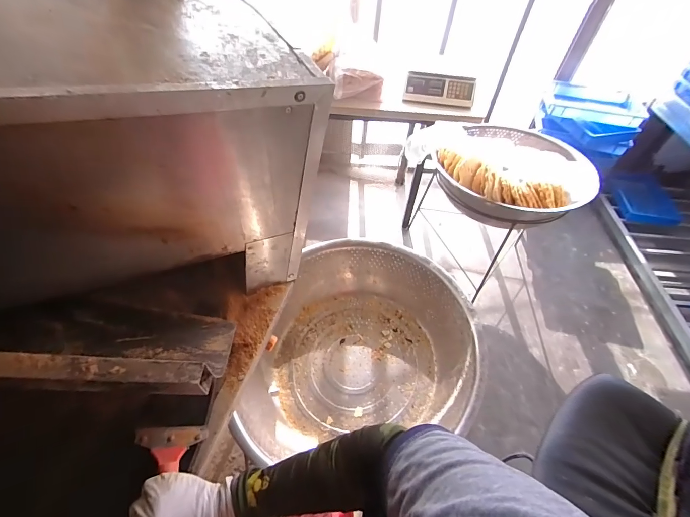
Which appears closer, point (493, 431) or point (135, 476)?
point (135, 476)

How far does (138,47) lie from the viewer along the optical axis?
1.261ft

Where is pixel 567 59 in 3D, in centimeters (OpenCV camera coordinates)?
(136.6, -122.6, 204.5)

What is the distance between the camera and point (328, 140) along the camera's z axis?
230.0 cm

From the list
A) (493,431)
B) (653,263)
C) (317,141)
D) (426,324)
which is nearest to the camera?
(317,141)

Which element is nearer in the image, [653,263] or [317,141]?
[317,141]

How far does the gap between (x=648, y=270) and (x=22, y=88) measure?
2.756 meters

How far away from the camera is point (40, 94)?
29.6 centimetres

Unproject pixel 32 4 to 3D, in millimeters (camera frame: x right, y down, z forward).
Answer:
(-364, -296, 388)

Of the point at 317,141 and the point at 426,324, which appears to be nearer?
the point at 317,141

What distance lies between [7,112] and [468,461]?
1.588 ft

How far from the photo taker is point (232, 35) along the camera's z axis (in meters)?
0.444

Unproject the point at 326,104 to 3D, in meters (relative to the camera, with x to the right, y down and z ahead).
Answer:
(-0.024, -0.201, 0.435)

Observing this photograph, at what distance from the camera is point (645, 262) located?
2.052 metres

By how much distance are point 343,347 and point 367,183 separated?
1.626 meters

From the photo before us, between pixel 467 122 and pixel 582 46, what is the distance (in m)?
1.107

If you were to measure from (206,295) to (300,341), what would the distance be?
46.2cm

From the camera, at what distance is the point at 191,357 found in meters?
0.520

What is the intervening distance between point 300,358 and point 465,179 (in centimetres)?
94.9

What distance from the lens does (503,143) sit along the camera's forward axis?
4.783ft

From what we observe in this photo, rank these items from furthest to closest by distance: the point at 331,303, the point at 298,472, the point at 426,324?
the point at 331,303
the point at 426,324
the point at 298,472

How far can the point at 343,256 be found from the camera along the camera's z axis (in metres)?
1.076

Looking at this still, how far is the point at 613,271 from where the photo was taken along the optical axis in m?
2.100
